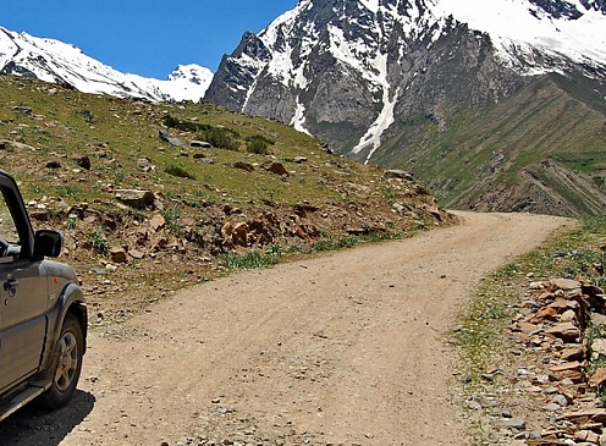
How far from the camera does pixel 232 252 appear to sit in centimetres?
1788

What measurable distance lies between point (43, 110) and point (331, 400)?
79.8ft

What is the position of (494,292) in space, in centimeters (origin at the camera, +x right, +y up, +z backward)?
(394, -144, -1453)

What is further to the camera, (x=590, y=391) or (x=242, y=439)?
(x=590, y=391)

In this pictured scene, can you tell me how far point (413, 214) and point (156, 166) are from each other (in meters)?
11.4

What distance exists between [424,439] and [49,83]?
3288cm

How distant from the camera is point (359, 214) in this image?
82.9 feet

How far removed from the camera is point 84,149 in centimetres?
2268

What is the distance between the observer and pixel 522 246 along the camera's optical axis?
73.3ft

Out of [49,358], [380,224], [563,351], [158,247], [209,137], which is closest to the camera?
[49,358]

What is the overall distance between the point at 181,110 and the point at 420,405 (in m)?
34.8

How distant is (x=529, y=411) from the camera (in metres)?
7.96

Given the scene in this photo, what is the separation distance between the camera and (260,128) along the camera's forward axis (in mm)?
39889

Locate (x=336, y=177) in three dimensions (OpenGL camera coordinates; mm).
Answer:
(1427, 1954, -29702)

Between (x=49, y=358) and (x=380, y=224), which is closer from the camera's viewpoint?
(x=49, y=358)

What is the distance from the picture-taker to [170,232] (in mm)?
16720

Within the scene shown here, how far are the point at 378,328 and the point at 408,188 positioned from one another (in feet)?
70.3

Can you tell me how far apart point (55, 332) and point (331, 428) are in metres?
2.95

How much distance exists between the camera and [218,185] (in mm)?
22513

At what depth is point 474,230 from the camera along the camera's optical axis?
27766 millimetres

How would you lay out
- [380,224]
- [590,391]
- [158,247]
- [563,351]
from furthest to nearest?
[380,224], [158,247], [563,351], [590,391]

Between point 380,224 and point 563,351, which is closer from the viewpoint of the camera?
point 563,351

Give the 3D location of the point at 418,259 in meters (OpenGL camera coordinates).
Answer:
(3.14, -1.00, -19.03)
